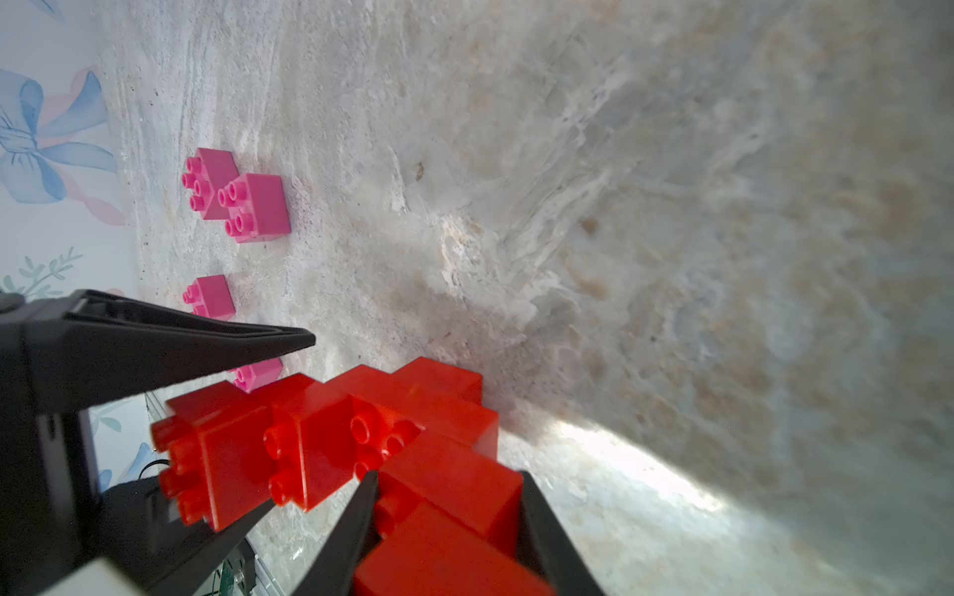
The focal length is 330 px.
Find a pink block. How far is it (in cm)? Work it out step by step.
Location: (253, 195)
Edge pixels: (228, 213), (285, 201)
Span in pixels = √((285 - 228)² + (213 - 201)²) = 58 px
Actual span ≈ 3.4 cm
Distance from the camera = focal length · actual span / span in pixels = 330 · 3.4 / 58 = 19.3 cm
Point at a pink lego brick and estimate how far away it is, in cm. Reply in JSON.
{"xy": [206, 294], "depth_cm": 26.0}
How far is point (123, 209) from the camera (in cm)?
44.1
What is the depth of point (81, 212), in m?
0.458
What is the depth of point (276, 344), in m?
0.135
